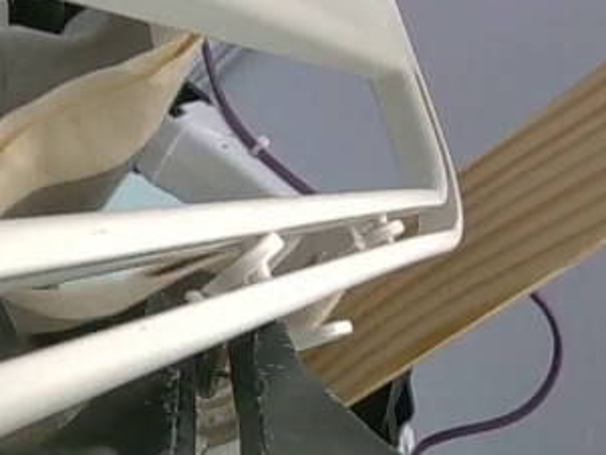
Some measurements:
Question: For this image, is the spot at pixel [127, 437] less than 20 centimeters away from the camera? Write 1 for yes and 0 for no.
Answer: 1

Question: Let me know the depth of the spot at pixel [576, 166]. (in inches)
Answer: Somewhere near 11 inches.

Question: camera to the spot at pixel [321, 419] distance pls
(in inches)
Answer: Somewhere near 4 inches.

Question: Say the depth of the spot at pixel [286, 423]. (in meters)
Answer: I'd estimate 0.09 meters.

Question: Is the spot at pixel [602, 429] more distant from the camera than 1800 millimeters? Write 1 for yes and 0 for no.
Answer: 0

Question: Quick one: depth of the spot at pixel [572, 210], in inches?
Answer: It's about 11 inches away.

